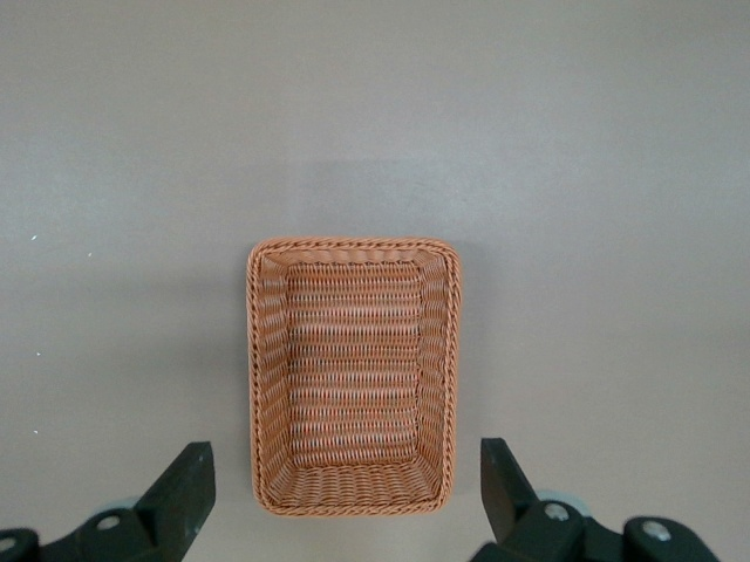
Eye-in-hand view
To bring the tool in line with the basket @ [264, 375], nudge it left.
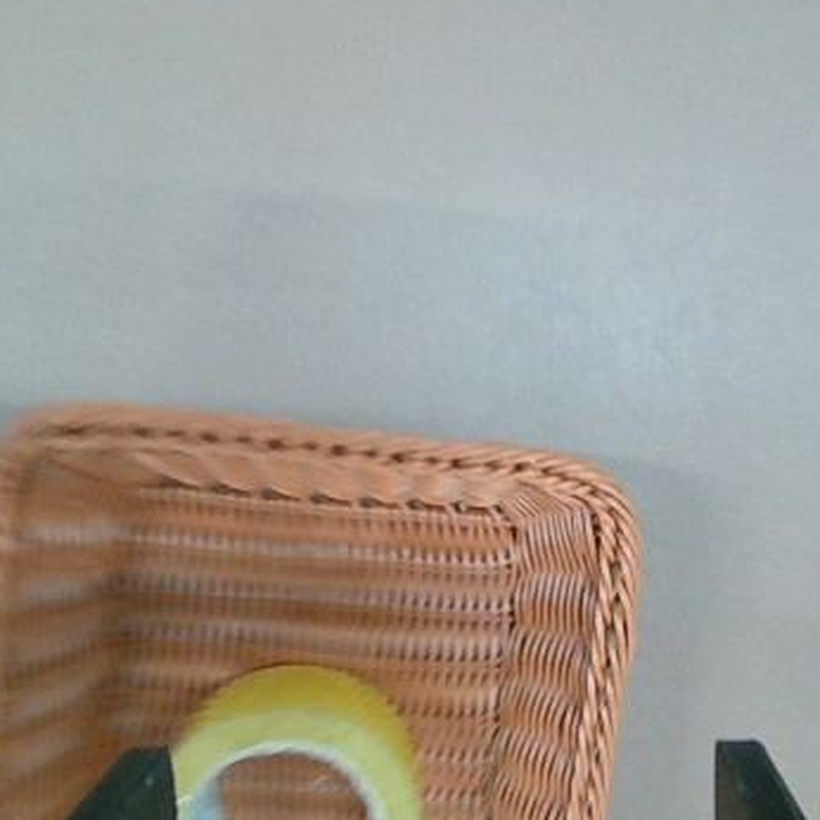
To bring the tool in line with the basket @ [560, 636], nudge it right.
